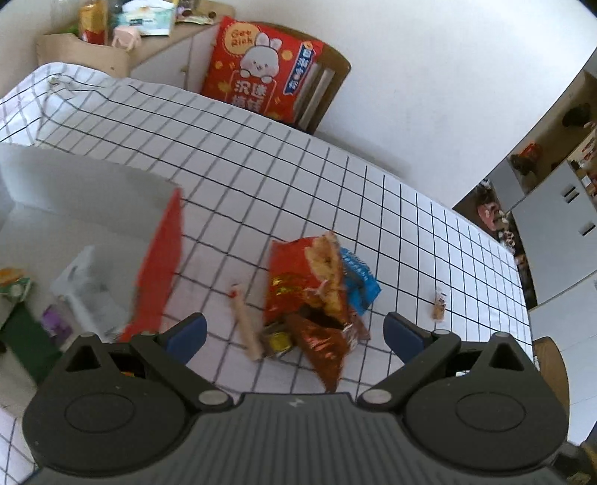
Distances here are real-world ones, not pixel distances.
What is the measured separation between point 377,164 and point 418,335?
3.921 ft

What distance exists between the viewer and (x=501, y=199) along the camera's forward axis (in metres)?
2.168

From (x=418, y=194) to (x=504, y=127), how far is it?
2.703 ft

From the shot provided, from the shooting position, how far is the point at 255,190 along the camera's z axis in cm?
37.1

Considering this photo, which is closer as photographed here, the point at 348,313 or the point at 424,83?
the point at 348,313

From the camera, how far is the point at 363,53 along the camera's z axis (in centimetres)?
79.5

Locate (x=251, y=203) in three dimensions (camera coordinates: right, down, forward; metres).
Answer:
(-0.059, -0.058, 0.357)

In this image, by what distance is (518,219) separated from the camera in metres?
1.898

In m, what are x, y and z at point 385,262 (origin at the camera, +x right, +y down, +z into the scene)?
(0.127, 0.020, 0.384)

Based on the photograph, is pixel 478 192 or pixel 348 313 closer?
pixel 348 313

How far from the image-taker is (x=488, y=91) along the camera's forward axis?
753 millimetres

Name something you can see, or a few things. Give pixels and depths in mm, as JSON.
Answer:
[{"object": "white black-gridded tablecloth", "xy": [261, 178], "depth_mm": 384}, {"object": "slim tan wrapped stick", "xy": [244, 325], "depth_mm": 270}, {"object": "blue packet", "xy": [358, 280], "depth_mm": 308}]

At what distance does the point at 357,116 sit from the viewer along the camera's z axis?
3.318 ft

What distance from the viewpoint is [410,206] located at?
0.471 meters

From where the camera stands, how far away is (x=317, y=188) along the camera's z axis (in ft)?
1.352

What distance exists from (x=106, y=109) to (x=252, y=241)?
36.4cm

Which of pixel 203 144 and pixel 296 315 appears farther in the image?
pixel 203 144

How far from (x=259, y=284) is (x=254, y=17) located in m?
0.975
